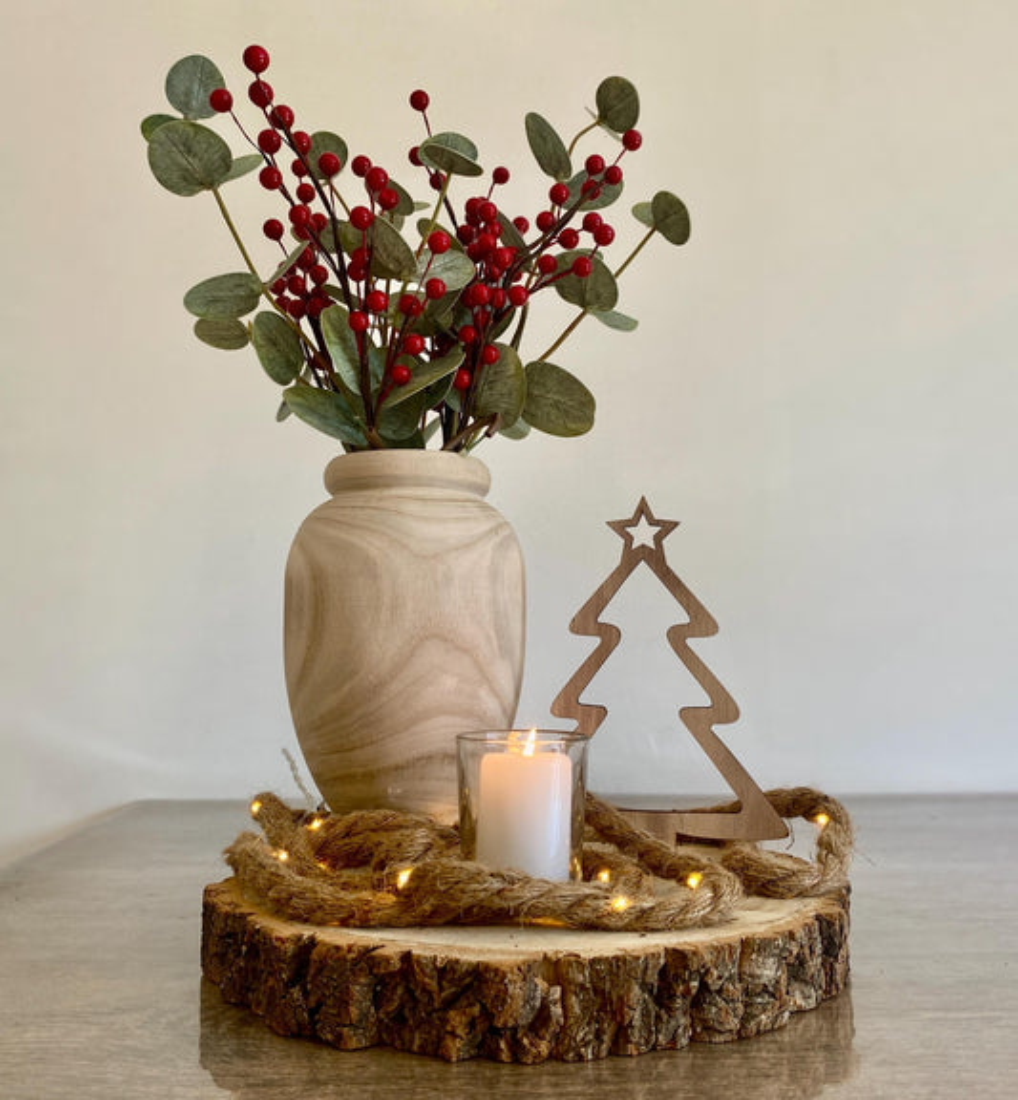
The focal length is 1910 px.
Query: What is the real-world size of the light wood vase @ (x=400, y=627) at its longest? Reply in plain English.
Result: around 21.6 cm
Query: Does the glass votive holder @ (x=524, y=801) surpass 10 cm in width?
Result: No
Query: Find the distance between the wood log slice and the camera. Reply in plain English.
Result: It's about 90.8 cm away.
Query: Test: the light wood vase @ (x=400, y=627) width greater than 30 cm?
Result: No
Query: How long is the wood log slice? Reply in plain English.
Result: Around 30.9 cm, longest side.
